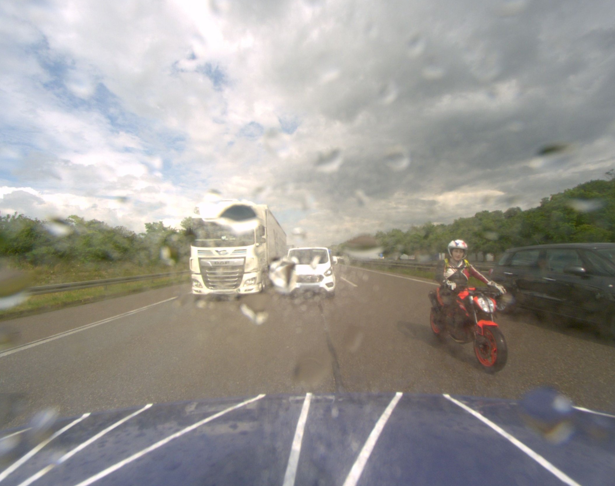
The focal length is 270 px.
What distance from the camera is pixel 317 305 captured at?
361 inches

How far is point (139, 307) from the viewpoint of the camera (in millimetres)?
9899

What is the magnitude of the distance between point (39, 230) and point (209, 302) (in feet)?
55.6

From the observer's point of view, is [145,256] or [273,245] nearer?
[273,245]

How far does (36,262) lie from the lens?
56.9ft

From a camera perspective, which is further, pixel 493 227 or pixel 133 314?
pixel 493 227

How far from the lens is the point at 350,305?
8.95m

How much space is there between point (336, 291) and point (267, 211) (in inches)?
196

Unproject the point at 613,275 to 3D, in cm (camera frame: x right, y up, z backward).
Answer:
(573, -61, -490)

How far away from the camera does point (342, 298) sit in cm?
1014

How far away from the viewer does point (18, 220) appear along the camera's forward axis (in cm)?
1736

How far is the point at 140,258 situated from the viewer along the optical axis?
27.6 meters

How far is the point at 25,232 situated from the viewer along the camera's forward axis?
17.3 m

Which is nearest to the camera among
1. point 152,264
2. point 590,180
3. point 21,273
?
point 21,273

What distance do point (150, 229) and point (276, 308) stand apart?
109 feet

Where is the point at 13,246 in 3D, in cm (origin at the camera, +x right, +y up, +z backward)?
(-1780, -27, -1636)

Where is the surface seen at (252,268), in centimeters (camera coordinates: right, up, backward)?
(-198, -92, -961)

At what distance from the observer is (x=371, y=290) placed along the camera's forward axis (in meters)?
12.2

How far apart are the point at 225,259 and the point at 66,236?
62.6ft

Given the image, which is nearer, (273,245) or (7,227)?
(273,245)

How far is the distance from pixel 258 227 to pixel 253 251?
1250 millimetres

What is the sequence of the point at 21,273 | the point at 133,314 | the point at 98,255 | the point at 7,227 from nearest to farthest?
the point at 133,314 < the point at 21,273 < the point at 7,227 < the point at 98,255

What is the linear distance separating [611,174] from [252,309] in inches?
1963
